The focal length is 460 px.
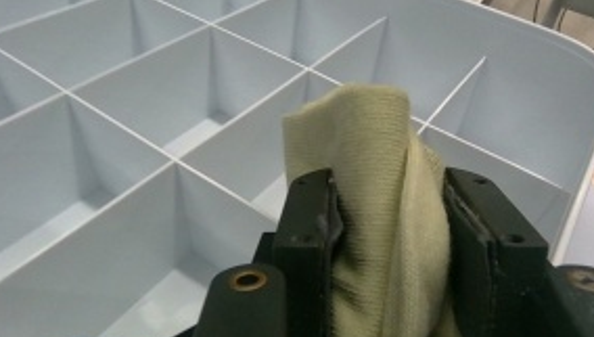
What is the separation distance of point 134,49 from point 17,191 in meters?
0.122

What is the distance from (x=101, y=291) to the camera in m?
0.166

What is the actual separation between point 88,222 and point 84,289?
0.091 feet

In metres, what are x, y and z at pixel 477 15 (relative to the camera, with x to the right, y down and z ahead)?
(0.091, -0.077, 0.222)

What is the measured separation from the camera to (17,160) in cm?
18.8

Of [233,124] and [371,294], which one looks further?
[233,124]

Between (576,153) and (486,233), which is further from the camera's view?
(576,153)

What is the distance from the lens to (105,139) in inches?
7.54

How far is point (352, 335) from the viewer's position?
0.081 metres

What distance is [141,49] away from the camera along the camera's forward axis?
28.5cm

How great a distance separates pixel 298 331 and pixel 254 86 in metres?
0.181

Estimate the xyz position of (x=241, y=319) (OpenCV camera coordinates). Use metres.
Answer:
(-0.007, 0.020, 0.062)

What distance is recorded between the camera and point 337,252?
8.9 cm

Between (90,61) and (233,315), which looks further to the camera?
(90,61)

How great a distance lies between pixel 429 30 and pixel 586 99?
8.8 centimetres

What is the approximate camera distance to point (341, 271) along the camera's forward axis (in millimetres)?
87

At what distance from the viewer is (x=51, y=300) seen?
0.149 meters

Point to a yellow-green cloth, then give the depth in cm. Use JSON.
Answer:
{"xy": [381, 243], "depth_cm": 8.5}
